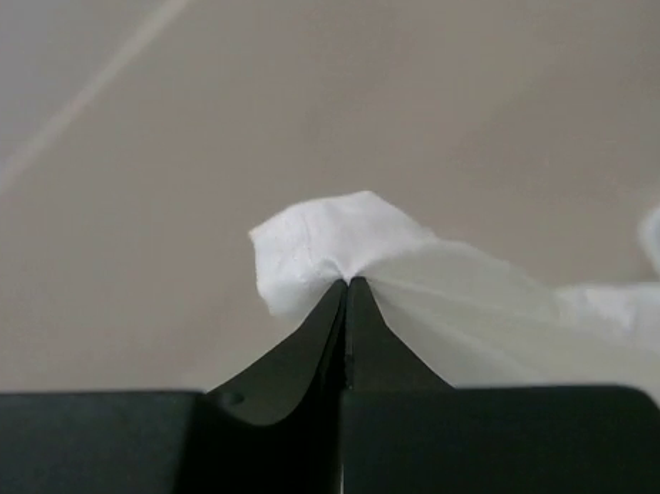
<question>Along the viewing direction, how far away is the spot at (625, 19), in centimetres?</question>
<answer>43.7 centimetres</answer>
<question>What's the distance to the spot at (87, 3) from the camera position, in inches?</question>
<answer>18.5 inches</answer>
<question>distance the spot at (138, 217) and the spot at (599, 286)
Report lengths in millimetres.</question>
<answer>501 millimetres</answer>
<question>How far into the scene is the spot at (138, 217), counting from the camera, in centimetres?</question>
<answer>60.7 centimetres</answer>
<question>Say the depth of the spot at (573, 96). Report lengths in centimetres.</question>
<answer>48.2 centimetres</answer>
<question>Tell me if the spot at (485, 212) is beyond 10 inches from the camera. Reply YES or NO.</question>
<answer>YES</answer>
